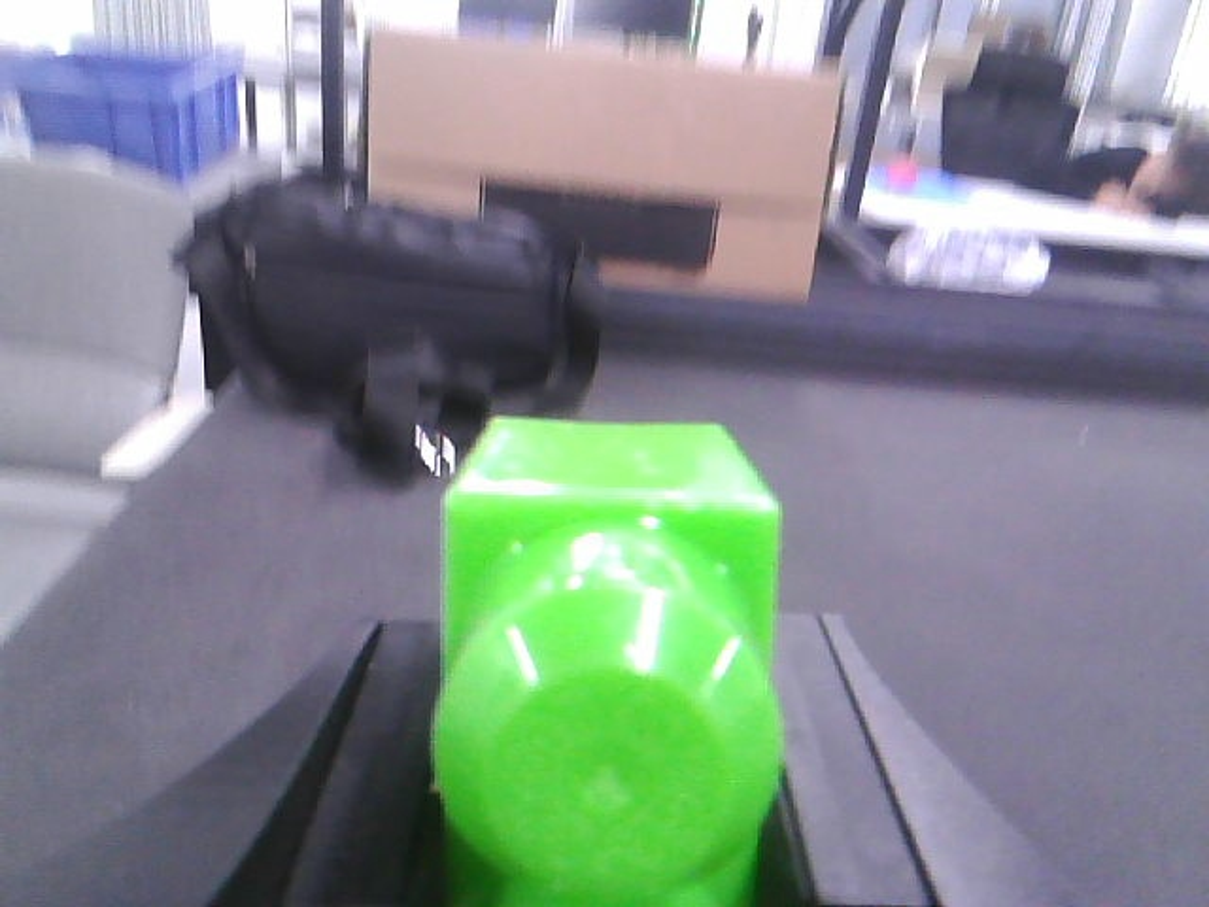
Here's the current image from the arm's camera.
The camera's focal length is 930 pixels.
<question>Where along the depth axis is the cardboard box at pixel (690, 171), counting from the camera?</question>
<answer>91.4 cm</answer>
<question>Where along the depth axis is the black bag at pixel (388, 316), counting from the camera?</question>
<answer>78.3 cm</answer>
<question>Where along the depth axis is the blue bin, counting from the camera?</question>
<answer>137.3 cm</answer>
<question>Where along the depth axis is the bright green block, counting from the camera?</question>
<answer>7.4 cm</answer>
